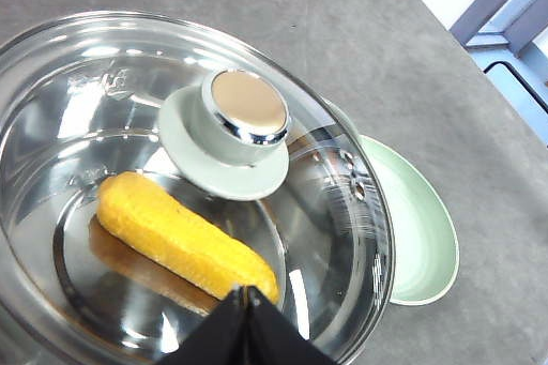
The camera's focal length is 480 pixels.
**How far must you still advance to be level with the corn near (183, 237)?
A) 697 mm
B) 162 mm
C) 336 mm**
B)

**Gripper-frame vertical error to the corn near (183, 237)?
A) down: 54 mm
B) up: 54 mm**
A)

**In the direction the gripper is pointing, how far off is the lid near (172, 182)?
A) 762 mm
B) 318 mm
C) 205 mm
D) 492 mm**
C)

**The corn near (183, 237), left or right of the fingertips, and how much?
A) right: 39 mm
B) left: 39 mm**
B)

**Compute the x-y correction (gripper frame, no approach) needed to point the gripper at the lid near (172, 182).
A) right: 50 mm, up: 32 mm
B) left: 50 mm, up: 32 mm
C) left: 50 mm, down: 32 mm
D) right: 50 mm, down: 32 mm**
C)

